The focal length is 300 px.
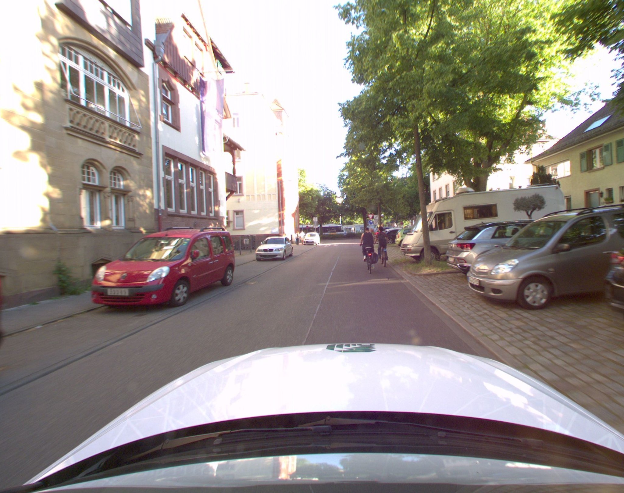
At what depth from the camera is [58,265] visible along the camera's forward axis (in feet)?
27.2

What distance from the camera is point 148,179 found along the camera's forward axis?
1228 centimetres

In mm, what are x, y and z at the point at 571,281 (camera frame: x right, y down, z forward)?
(4536, 611, 4697)

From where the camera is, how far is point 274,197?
35427 mm

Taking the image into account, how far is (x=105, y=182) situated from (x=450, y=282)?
11162mm

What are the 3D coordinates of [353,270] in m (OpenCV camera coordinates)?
(1.73, 0.96, 12.01)

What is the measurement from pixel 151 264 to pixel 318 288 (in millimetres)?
4069

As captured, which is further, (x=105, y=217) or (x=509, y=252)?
(x=105, y=217)

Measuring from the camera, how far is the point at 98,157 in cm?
1007

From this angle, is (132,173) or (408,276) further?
(132,173)

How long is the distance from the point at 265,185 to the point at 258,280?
26096mm

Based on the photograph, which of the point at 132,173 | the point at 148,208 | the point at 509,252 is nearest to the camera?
the point at 509,252

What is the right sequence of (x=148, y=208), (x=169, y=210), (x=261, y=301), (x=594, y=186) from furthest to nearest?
(x=594, y=186), (x=169, y=210), (x=148, y=208), (x=261, y=301)

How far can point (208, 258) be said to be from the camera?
8741mm

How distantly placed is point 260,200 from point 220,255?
27014 mm

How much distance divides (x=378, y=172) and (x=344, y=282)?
16397 millimetres

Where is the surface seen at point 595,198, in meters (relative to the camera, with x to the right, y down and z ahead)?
(18.91, -3.12, 17.49)

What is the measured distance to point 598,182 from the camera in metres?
17.0

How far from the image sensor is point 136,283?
6.86 m

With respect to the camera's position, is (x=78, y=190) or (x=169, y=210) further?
(x=169, y=210)

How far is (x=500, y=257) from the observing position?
5227 millimetres

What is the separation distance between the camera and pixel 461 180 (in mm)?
19096

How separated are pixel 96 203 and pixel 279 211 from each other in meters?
25.3
